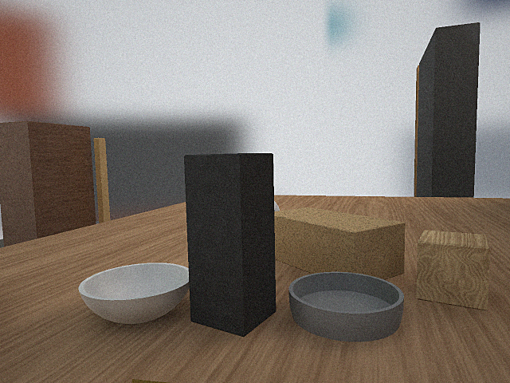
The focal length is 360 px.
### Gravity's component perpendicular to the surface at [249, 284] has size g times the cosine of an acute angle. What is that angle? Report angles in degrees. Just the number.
90

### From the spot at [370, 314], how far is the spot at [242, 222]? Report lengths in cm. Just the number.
9.5

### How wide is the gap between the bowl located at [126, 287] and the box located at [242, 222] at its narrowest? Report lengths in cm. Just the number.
0.4

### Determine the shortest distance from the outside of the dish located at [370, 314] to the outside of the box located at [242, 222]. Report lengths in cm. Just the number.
1.0

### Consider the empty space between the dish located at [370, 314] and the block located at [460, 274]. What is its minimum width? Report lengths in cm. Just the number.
2.8

